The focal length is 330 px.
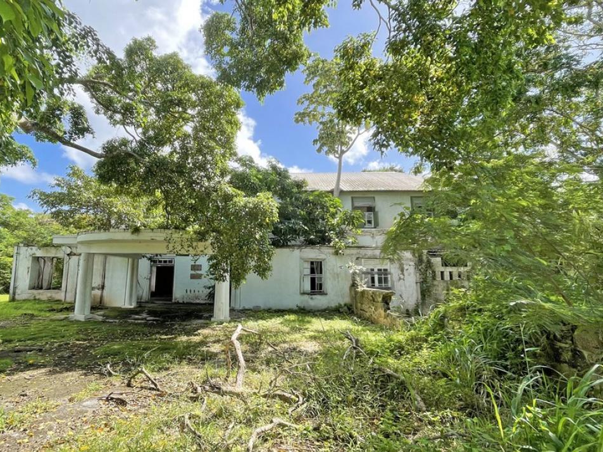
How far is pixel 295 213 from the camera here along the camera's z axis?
12665 millimetres

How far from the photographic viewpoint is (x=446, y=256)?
3872 mm

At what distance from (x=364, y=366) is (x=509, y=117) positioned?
179 inches

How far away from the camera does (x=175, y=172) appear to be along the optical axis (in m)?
6.59

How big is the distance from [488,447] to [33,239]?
2139cm

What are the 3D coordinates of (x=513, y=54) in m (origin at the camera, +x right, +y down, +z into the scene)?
(2.26, -1.88, 3.97)

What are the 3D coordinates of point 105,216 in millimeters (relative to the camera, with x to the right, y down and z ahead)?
(-7948, -388, 12314)

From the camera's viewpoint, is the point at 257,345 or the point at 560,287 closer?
the point at 560,287

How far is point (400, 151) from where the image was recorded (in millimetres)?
4524

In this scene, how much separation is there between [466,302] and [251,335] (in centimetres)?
427

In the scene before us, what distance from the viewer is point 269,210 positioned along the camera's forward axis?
7.01 meters

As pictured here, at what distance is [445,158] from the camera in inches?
160

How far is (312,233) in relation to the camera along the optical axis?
1276 centimetres

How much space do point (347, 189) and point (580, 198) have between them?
45.6 ft

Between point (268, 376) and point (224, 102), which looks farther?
point (224, 102)

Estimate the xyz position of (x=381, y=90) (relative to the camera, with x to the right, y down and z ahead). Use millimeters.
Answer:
(1009, -1799, 4573)

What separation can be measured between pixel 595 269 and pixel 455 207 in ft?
3.64

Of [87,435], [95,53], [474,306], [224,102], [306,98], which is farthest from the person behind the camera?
[306,98]

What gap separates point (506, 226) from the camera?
9.70 ft

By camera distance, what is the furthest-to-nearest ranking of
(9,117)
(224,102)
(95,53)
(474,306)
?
(224,102), (95,53), (474,306), (9,117)

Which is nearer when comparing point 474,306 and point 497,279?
point 497,279

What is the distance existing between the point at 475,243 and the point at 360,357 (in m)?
2.34

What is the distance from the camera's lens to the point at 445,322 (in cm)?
517
